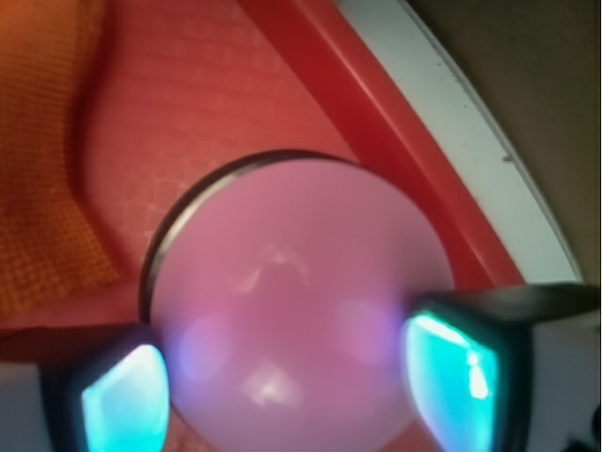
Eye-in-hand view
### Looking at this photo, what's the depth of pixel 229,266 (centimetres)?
6.9 centimetres

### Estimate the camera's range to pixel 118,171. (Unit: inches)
3.9 inches

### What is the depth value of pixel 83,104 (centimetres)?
9.5 centimetres

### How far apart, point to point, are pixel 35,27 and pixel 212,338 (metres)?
0.096 metres

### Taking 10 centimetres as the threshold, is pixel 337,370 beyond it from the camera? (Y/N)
N

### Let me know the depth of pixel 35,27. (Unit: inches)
3.0 inches

